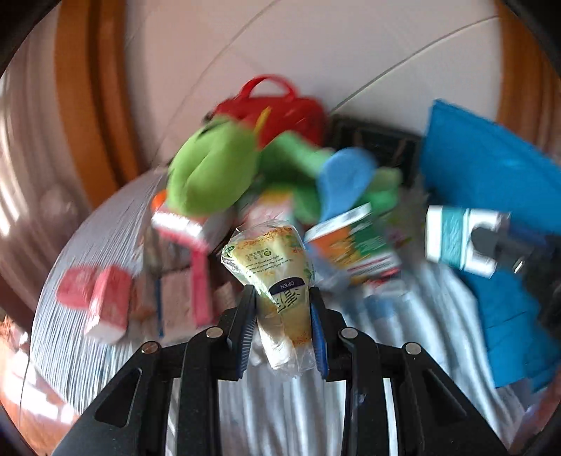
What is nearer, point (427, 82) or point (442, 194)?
point (442, 194)

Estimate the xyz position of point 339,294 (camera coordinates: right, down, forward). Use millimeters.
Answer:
(95, 91, 324)

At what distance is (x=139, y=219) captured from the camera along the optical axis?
0.474 metres

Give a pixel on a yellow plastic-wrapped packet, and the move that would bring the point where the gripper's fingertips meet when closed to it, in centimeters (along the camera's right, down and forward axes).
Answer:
(277, 277), offset (-0.1, -1.2, -1.3)

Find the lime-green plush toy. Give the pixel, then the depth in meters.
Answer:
(210, 175), 0.234 meters

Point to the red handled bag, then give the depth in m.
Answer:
[277, 105], 0.461 m

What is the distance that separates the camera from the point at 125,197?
1.847 ft

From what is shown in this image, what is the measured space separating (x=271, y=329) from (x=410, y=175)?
63.4 centimetres

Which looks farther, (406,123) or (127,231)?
(406,123)

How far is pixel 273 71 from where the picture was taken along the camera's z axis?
54.2 centimetres

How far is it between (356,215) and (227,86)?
642mm

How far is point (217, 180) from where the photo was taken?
0.238m

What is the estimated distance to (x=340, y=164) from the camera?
0.692 feet

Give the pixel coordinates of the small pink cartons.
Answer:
(102, 298)

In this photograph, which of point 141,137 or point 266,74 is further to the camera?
point 141,137

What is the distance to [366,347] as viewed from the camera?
64 mm

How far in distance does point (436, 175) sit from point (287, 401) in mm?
505

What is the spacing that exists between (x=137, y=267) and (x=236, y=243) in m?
0.319

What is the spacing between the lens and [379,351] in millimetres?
66

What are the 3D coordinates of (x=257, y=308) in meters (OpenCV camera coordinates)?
(-0.012, 0.040, 0.114)

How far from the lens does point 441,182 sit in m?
0.358
